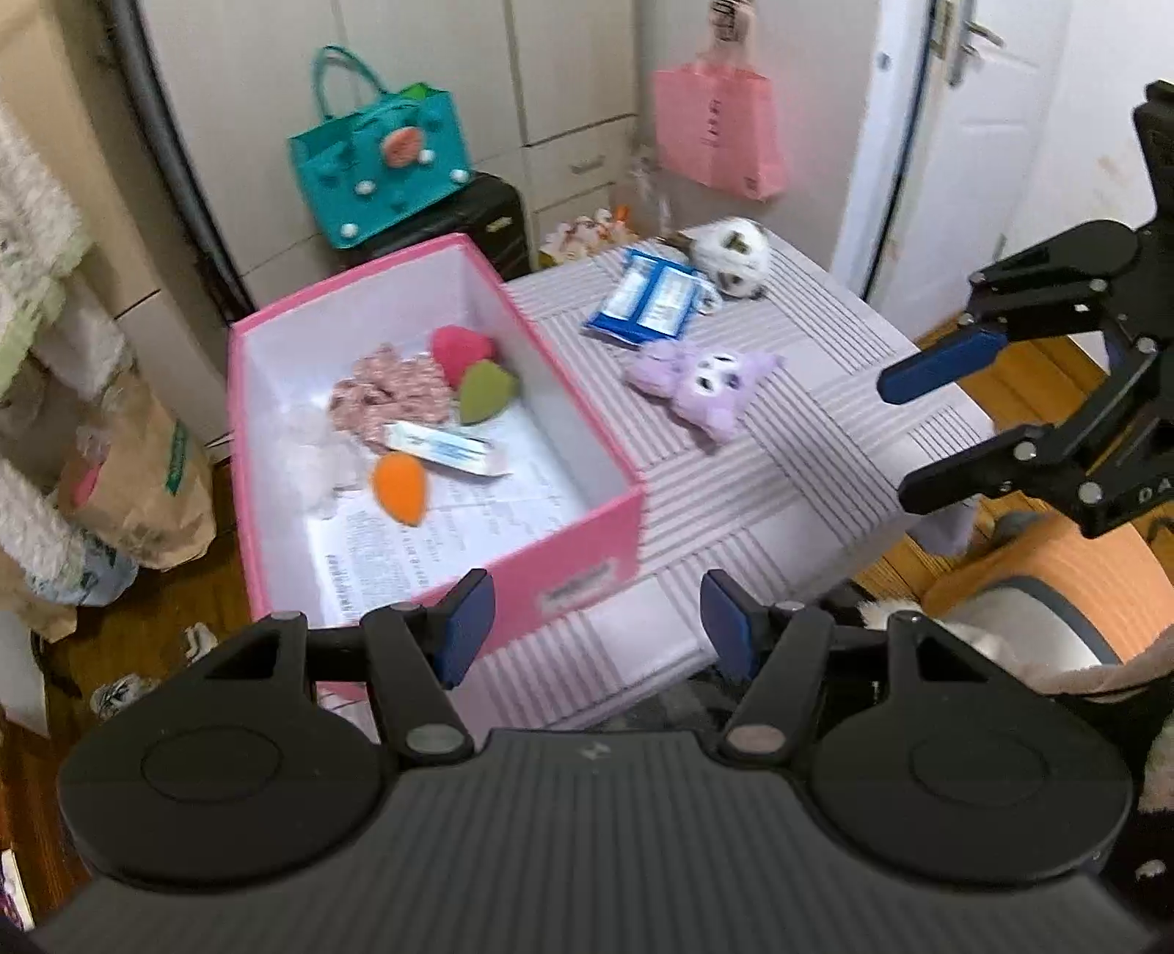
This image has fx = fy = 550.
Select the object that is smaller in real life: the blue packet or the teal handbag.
blue packet

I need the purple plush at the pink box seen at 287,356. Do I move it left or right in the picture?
left

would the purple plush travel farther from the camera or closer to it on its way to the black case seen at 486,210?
farther

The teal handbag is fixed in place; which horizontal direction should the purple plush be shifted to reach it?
left

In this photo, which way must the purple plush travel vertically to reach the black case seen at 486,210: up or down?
up

